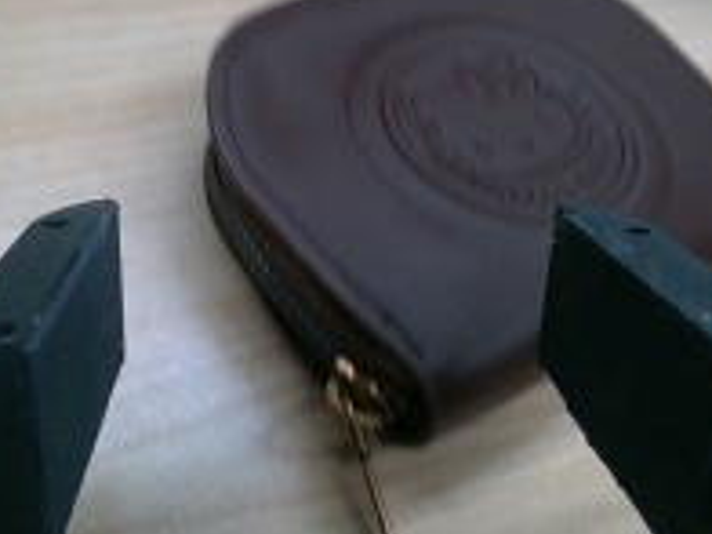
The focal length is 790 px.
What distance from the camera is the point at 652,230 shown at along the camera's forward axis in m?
0.095

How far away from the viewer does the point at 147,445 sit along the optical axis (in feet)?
0.409

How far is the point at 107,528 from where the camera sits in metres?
0.116

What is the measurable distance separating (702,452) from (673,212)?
0.262ft

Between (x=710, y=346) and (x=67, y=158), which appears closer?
(x=710, y=346)

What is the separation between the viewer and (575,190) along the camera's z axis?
0.145 metres

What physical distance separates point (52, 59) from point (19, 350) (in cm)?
11.7

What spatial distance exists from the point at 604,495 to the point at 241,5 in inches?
5.28

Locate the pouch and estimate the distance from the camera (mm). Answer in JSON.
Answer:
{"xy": [506, 143], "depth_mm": 146}

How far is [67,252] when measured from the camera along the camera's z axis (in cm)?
8.2

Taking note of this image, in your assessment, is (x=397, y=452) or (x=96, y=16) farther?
(x=96, y=16)

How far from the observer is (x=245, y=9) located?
191 mm

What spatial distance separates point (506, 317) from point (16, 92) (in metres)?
0.108

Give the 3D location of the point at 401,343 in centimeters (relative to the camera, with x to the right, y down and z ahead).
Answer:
(0.6, 1.1, 11.9)

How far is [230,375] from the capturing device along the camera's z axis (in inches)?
5.33

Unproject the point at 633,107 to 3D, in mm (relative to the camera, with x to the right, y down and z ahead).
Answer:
(54, -32, 161)

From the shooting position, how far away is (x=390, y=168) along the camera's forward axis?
0.449ft

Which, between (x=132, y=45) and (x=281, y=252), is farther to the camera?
(x=132, y=45)
